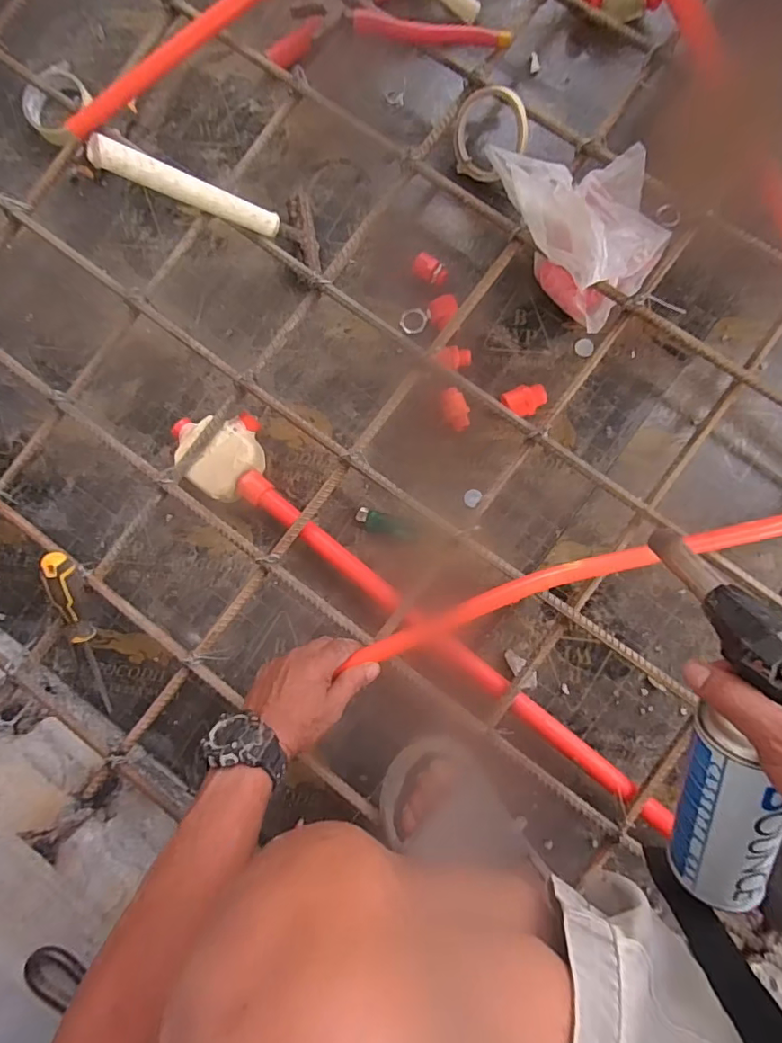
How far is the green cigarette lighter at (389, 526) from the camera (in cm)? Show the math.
Opposite edges: (354, 516), (416, 536)
Real size ~ 7.9 cm
Size in pixels = sqrt((416 - 354)**2 + (536 - 516)**2) = 65 px
Focal length ~ 520 px
Depth = focal length * real size / size in pixels = 520 * 7.9 / 65 = 63.2 cm
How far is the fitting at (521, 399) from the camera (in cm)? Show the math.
Opposite edges: (500, 401), (547, 401)
Real size ~ 5.7 cm
Size in pixels = 547 - 500 = 47 px
Depth = focal length * real size / size in pixels = 520 * 5.7 / 47 = 63.1 cm
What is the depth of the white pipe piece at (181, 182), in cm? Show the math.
Opposite edges: (86, 145), (279, 228)
Real size ~ 21.7 cm
Size in pixels = sqrt((279 - 86)**2 + (228 - 145)**2) = 210 px
Depth = focal length * real size / size in pixels = 520 * 21.7 / 210 = 53.7 cm
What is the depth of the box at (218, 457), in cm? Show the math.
Opposite edges: (173, 459), (265, 459)
Real size ~ 11.1 cm
Size in pixels = 265 - 173 = 92 px
Depth = focal length * real size / size in pixels = 520 * 11.1 / 92 = 62.7 cm
